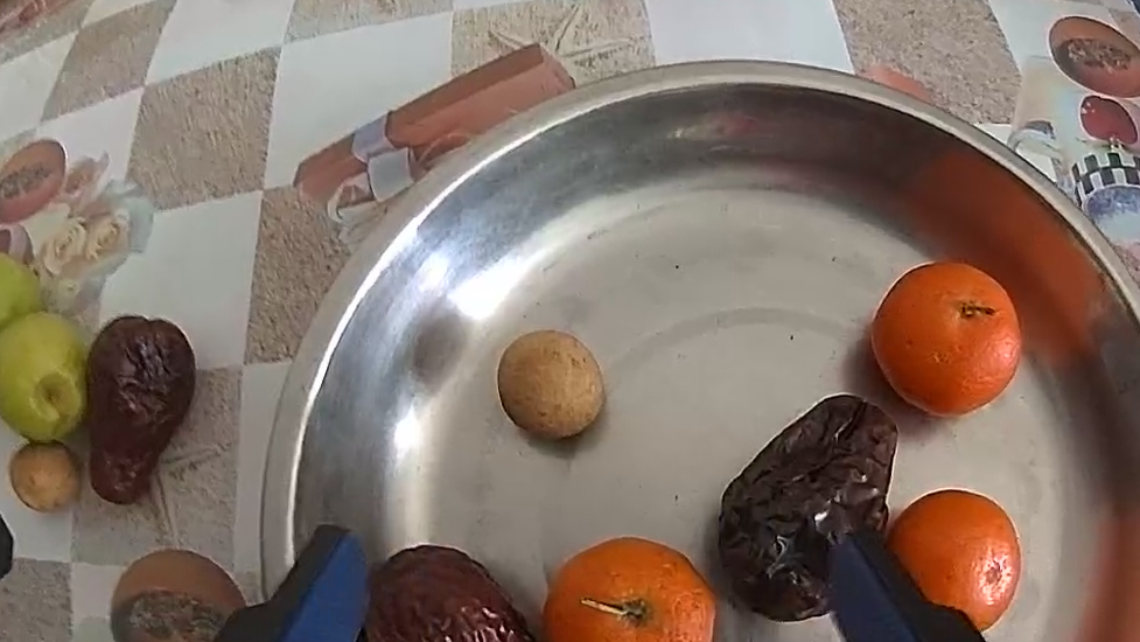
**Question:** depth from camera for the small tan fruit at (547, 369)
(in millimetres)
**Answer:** Maybe 166 millimetres.

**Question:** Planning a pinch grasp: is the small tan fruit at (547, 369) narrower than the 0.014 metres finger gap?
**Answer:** no

